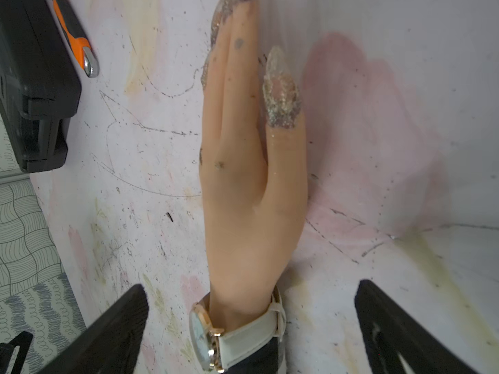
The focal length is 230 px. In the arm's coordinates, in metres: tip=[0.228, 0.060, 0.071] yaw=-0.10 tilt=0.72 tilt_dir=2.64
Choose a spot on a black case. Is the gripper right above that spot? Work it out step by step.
Black case: pixel (36, 85)
Going straight down, the gripper lands at: (285, 262)
Gap right in the image ≈ -0.343 m
Gap up in the image ≈ 0.099 m
Image right, in the arm's axes = (cos(yaw), sin(yaw)) = (cos(-0.10), sin(-0.10)) = (0.995, -0.100)
Image up, in the arm's axes = (-sin(yaw), cos(yaw)) = (0.100, 0.995)
Move = gap right * image right + gap up * image up = -0.343 * (0.995, -0.100) + 0.099 * (0.100, 0.995) = (-0.331, 0.133) m
New position = tip + move = (0.228, 0.060) + (-0.331, 0.133) = (-0.103, 0.193) m
Length of the move = sqrt((-0.331)^2 + 0.133^2) = 0.357 m
Lined up (within 0.02 m)? 0.357 >= 0.02, so no
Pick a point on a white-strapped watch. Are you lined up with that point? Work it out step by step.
White-strapped watch: pixel (223, 349)
Going straight down, the gripper lands at: (285, 262)
Gap right in the image ≈ -0.022 m
Gap up in the image ≈ -0.044 m
Image right, in the arm's axes = (cos(yaw), sin(yaw)) = (cos(-0.10), sin(-0.10)) = (0.995, -0.100)
Image up, in the arm's axes = (-sin(yaw), cos(yaw)) = (0.100, 0.995)
Move = gap right * image right + gap up * image up = -0.022 * (0.995, -0.100) + (-0.044) * (0.100, 0.995) = (-0.026, -0.042) m
New position = tip + move = (0.228, 0.060) + (-0.026, -0.042) = (0.202, 0.018) m
Length of the move = sqrt((-0.026)^2 + (-0.042)^2) = 0.049 m
Lined up (within 0.02 m)? 0.049 >= 0.02, so no
